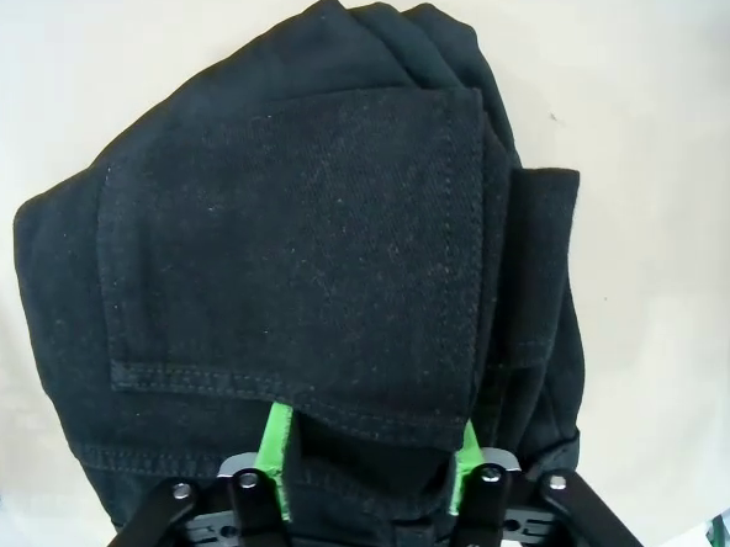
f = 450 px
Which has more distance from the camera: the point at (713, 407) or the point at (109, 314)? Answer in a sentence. That would be the point at (713, 407).
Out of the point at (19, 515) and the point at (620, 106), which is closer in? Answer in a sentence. The nearer one is the point at (620, 106).
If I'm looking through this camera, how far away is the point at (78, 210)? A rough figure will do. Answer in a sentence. I'd say 0.13 m.
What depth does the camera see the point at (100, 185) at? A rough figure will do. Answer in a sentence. It's about 0.13 m away.
